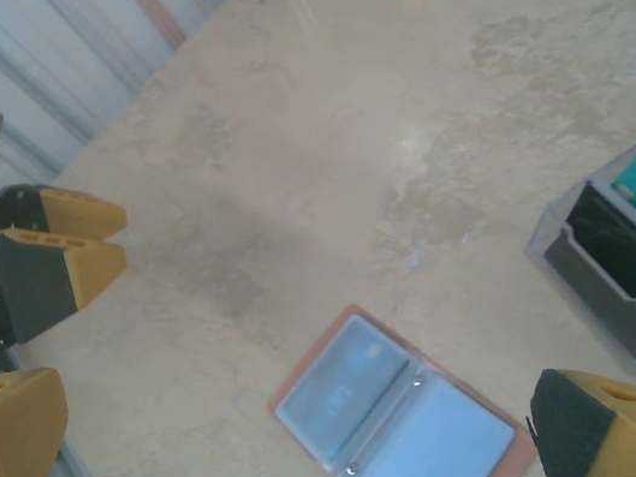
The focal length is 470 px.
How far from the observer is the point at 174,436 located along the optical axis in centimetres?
39.0

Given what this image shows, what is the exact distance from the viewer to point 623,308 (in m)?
0.288

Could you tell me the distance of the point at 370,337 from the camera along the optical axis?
356 millimetres

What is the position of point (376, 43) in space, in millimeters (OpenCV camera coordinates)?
(69, -227, 547)

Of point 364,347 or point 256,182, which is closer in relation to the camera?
point 364,347

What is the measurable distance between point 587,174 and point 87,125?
0.695 m

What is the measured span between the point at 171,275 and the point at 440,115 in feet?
1.024

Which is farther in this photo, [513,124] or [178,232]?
[178,232]

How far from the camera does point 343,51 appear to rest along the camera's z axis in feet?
1.849

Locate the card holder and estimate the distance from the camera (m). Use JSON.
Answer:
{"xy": [394, 415], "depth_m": 0.324}

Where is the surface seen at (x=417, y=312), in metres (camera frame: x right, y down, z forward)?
(0.075, 0.056, 0.364)

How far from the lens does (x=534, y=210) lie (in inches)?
14.60

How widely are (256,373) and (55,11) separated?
595 mm

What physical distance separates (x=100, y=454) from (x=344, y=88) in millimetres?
436

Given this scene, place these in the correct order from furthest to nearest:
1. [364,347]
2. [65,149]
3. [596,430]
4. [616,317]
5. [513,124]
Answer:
[65,149], [513,124], [364,347], [616,317], [596,430]

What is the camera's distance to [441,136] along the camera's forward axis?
44.1 cm

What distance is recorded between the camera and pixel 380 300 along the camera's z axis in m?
0.381

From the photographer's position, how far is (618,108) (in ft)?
1.265
